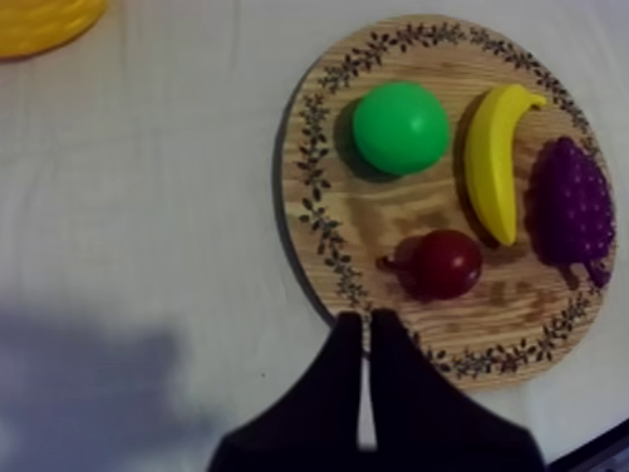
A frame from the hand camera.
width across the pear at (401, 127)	70 mm
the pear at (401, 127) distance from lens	332 mm
